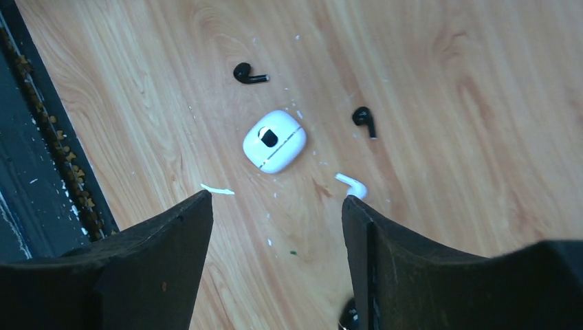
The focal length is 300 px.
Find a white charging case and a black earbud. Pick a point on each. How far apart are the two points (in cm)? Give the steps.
White charging case: at (273, 142), depth ≈ 25.5 cm
Black earbud: at (241, 72), depth ≈ 26.7 cm
Difference across the image ≈ 7.1 cm
Depth difference = 26.7 − 25.5 = 1.2 cm
Distance = √(difference across the image² + depth difference²) = √(7.1² + 1.2²) = 7.2 cm
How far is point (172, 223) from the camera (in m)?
0.102
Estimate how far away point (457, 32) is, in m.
0.262
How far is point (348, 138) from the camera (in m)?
0.275
